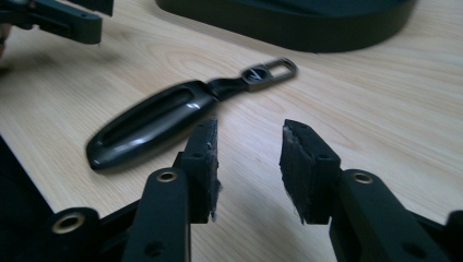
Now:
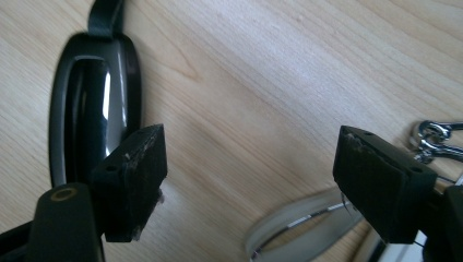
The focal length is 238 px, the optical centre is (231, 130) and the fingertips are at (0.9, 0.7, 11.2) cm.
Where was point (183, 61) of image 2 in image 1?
[340, 136]
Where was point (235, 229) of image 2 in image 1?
out of view
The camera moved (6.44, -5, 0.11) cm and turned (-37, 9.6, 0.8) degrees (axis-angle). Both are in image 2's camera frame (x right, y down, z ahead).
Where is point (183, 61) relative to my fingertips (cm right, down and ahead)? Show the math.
Same point in image 1: (340, 136)
Lens distortion: small
Without the rotation = (340, 136) rotated by (37, -9.6, -0.8) degrees = (311, -36)
Shift in x = 311 − 183 = 128 px
Pixels from centre = 311 − 231 = 80 px
Depth = (focal length × move right − pixels from centre × move ahead) ÷ shift = (238 × 6.44 − 80 × 0.11) ÷ 128 = (1532.72 − 8.8) ÷ 128 = 1523.92 ÷ 128 = 11.9 cm
Right of the camera = (x − centre x) × depth ÷ focal length = (183 − 231) × 11.9 ÷ 238 = -2.4 cm
Down from the camera = (y − centre y) × depth ÷ focal length = (61 − 130) × 11.9 ÷ 238 = -3.5 cm
Offset = (right, down, depth) − fingertips = (-2.4, -3.5, 11.9) − (0.9, 0.7, 11.2) = (-3.3, -4.2, 0.7) cm
Would closing now pinch that exact spot? no
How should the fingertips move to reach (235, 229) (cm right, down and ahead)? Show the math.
Same point in image 1: out of view, so can't triangulate
Depth by eye ≈ 11.9 cm
Right of the camera = (x − centre x) × depth ÷ focal length = (235 − 231) × 11.9 ÷ 238 = 0.2 cm
Down from the camera = (y − centre y) × depth ÷ focal length = (229 − 130) × 11.9 ÷ 238 = 5.0 cm
Offset = (right, down, depth) − fingertips = (0.2, 5.0, 11.9) − (0.9, 0.7, 11.2) = (-0.7, 4.3, 0.7) cm
Would closing now pinch that exact spot? no
